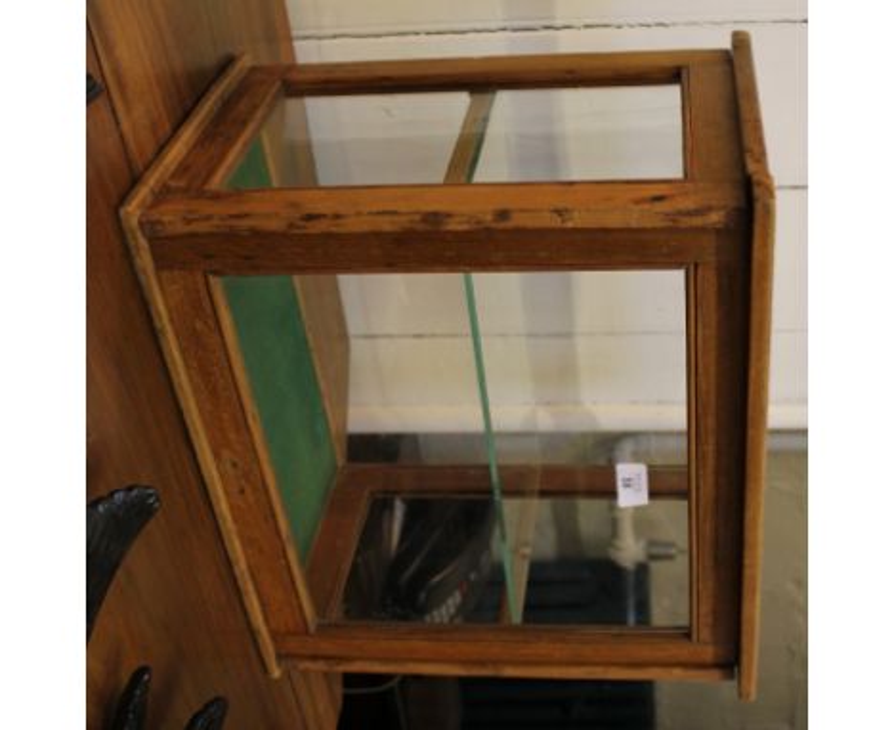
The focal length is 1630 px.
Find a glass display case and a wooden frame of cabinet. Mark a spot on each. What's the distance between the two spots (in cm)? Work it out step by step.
Glass display case: at (478, 356), depth ≈ 131.1 cm
Wooden frame of cabinet: at (449, 239), depth ≈ 115.9 cm
Gap across the image ≈ 8.5 cm
Depth gap = 131.1 - 115.9 = 15.2 cm
Total distance = √(gap across the image² + depth gap²) = √(8.5² + 15.2²) = 17.4 cm
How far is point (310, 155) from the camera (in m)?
1.30
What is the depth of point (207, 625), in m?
1.36
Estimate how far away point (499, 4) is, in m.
1.49
